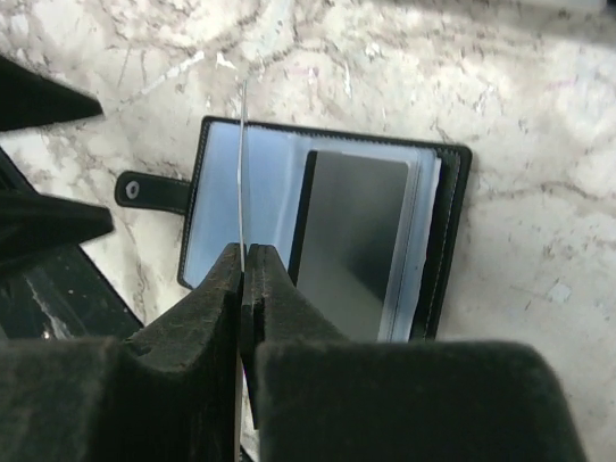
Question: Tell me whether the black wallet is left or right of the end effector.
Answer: right

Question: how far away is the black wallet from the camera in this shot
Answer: about 22.0 cm

